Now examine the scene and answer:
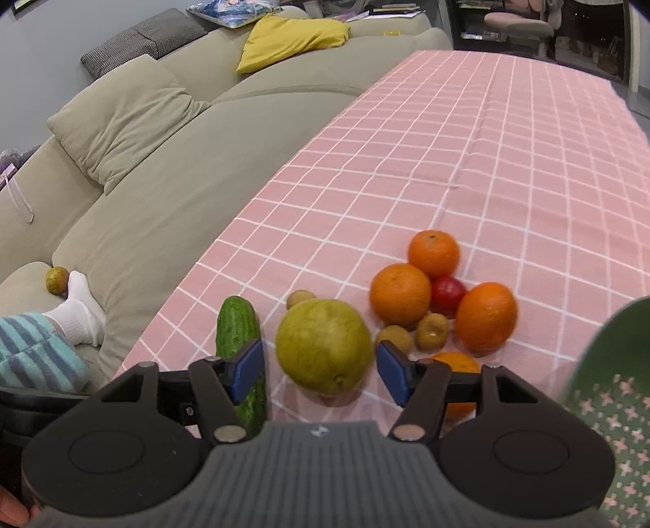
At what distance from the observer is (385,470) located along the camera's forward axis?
4.5 centimetres

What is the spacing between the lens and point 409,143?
0.37 meters

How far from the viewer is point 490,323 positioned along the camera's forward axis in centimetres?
16.8

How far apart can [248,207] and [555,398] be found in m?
0.39

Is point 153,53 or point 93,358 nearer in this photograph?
point 93,358

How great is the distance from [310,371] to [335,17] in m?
1.71

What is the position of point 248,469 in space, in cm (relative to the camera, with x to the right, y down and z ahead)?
(-1.3, 3.5, 4.5)

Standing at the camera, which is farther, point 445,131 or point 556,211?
point 445,131

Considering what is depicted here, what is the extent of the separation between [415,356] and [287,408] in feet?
0.33

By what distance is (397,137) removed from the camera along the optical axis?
1.282 ft

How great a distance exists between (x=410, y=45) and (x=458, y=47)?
1.53 meters

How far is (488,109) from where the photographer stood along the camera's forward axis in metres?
0.39

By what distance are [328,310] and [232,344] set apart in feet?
0.24

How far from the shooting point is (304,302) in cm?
18.5

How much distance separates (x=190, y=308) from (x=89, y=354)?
0.753ft

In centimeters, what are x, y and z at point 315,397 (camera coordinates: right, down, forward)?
(-0.5, 8.9, 20.8)

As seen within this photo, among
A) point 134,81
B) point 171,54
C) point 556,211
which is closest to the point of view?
point 556,211

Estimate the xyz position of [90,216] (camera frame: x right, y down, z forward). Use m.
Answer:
(-0.580, -0.143, 0.591)

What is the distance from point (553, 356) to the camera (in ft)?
0.55

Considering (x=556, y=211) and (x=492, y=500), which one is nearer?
(x=492, y=500)

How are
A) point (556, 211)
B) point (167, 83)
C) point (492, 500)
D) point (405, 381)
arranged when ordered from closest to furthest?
point (492, 500) < point (405, 381) < point (556, 211) < point (167, 83)

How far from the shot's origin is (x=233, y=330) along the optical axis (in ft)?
0.69

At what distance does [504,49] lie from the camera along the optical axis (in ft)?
5.00
